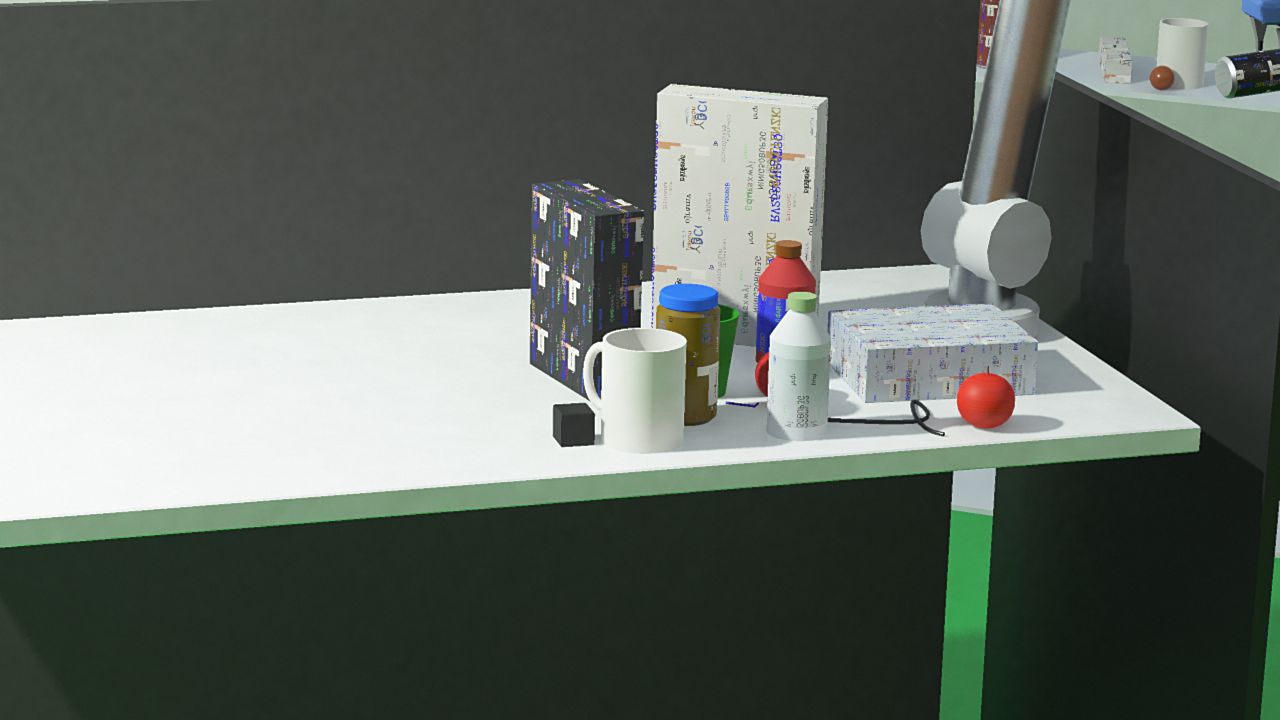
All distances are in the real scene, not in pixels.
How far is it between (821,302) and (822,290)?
0.178 ft

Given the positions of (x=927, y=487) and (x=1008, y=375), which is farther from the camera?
(x=927, y=487)

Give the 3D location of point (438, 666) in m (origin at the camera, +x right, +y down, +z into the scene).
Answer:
(-0.255, 0.388, 4.051)

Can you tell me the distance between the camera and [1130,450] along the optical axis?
3466mm

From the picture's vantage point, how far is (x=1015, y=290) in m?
3.786

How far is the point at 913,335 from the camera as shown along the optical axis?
11.699 ft

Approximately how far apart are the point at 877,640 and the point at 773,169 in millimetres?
836

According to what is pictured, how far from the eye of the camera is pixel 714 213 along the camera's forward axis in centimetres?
369.5

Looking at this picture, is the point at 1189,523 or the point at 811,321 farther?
the point at 1189,523

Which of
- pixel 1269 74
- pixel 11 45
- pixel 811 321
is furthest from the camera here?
pixel 1269 74

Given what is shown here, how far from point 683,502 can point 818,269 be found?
1.604ft

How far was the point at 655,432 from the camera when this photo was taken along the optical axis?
10.963 ft

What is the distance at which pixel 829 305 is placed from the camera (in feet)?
12.800

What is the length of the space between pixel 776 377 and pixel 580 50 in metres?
0.657

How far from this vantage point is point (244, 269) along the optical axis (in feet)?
12.542

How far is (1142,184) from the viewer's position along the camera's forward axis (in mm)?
3760

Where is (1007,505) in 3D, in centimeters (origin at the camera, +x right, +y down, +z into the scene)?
(48.3, 19.1, 420.2)
